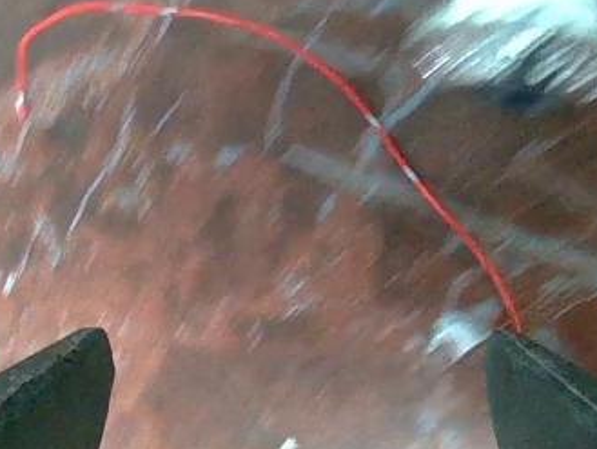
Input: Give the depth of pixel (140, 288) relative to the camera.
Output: 18.4 centimeters
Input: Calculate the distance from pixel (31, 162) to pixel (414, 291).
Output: 10.9 centimeters
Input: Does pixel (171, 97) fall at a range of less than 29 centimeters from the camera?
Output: Yes
